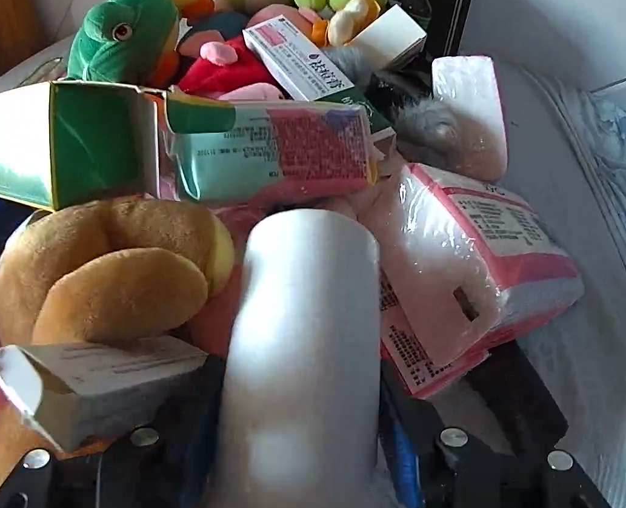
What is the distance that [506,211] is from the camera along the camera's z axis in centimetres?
16.2

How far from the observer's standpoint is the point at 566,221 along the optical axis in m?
0.302

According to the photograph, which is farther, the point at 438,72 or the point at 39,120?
the point at 438,72

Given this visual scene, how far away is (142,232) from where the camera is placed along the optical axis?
4.74 inches

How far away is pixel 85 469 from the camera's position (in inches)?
2.42

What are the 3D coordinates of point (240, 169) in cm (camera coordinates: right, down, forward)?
(-2.7, -3.2, 13.7)

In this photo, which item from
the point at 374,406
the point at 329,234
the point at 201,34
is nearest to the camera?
the point at 374,406

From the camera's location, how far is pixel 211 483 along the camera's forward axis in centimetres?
7.7

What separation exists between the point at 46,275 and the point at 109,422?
0.194 ft

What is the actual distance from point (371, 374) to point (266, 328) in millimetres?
31

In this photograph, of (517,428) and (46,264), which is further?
(517,428)

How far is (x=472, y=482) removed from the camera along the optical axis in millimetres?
60

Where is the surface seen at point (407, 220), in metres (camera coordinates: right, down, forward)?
(0.042, -0.015, 0.160)

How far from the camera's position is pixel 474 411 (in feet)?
0.635

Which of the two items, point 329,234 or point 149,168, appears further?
point 149,168

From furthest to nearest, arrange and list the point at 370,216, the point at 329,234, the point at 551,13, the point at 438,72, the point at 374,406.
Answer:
the point at 551,13 → the point at 438,72 → the point at 370,216 → the point at 329,234 → the point at 374,406

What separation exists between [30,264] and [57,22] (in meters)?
0.867

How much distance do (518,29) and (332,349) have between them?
670 millimetres

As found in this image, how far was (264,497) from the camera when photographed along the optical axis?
0.228 feet

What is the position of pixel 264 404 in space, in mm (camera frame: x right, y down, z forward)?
(-11, 36, 83)

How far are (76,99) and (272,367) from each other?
4.73 inches

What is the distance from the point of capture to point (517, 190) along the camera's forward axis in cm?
32.0

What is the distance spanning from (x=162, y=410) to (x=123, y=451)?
0.018 metres
